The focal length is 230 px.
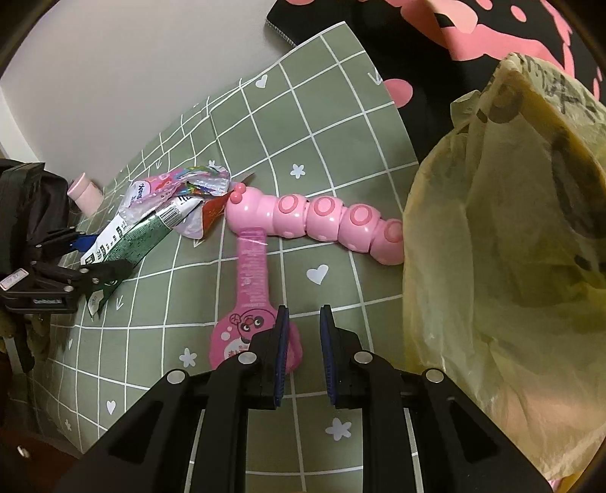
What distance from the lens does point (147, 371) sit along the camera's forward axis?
0.447 feet

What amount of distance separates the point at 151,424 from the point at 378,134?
21.0 cm

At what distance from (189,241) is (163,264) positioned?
0.033 meters

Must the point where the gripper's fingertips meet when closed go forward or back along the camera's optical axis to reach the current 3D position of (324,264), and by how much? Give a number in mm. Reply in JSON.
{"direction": "forward", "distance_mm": 32}

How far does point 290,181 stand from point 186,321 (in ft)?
0.478

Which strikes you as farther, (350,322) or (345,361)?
(350,322)

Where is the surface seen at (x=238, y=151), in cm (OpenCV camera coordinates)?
(-6.6, -10.5, 21.5)

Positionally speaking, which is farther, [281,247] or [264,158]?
[264,158]

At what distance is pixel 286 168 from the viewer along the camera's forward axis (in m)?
0.204

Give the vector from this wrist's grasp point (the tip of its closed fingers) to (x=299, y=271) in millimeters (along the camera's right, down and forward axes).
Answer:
(-4, -25, 33)

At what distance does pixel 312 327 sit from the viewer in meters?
0.140

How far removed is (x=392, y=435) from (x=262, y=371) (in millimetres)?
49

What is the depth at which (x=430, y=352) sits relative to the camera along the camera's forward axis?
2.98 inches

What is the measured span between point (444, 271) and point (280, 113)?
0.183 metres

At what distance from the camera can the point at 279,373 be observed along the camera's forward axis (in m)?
0.075

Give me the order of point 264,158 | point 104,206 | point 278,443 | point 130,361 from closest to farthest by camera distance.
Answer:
1. point 278,443
2. point 130,361
3. point 264,158
4. point 104,206

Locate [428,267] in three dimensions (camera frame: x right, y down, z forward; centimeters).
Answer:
(5.8, 0.5, 9.8)

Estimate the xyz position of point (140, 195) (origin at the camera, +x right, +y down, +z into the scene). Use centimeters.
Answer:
(-16.0, -5.9, 18.5)

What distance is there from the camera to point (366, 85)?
0.142m

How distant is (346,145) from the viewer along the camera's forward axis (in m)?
0.172

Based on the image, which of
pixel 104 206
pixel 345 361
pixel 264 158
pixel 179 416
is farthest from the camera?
pixel 104 206

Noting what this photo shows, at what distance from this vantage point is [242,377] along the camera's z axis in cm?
7.0

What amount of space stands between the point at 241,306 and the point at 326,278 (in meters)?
0.059

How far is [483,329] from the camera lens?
2.76 inches

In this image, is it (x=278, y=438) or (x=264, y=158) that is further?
(x=264, y=158)

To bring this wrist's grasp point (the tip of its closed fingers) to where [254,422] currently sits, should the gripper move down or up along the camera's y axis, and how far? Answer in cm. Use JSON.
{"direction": "down", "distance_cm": 6.4}

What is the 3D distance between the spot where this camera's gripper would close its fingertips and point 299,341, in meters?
0.016
